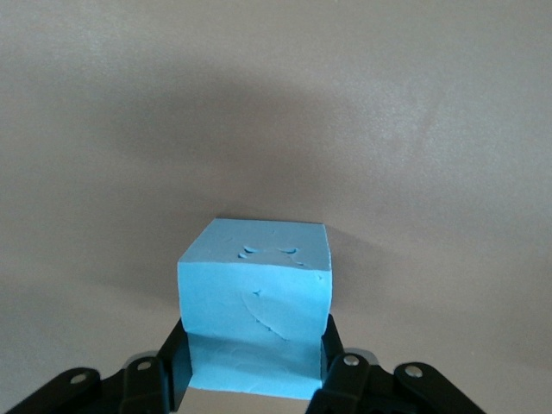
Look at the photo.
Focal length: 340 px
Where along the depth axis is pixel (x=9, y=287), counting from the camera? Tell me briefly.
That's 0.202 meters.
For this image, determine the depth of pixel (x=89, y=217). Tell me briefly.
0.187 meters.
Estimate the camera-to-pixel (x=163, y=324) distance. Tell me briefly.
0.201 meters from the camera.
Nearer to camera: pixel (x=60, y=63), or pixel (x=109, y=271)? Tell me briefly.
The closer one is pixel (x=60, y=63).
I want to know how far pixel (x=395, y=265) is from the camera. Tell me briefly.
The depth is 0.181 meters.
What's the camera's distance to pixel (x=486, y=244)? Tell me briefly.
Around 0.175 meters.
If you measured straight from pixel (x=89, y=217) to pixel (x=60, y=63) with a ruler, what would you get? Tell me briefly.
Around 0.081 meters, point to point.
